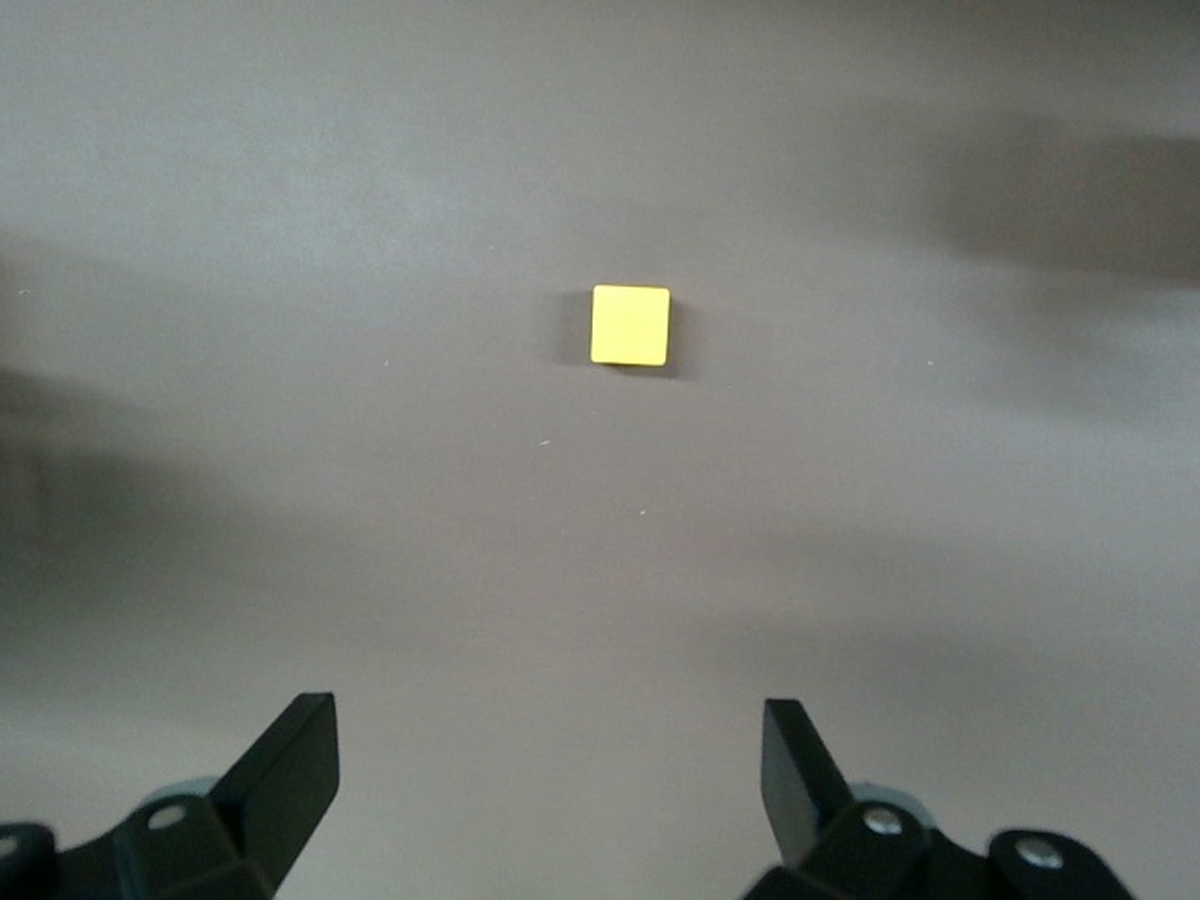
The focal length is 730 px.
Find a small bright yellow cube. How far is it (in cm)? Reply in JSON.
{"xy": [630, 317], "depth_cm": 47.5}
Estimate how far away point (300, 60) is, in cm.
49.7
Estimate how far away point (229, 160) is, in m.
0.511
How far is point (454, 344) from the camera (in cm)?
52.6
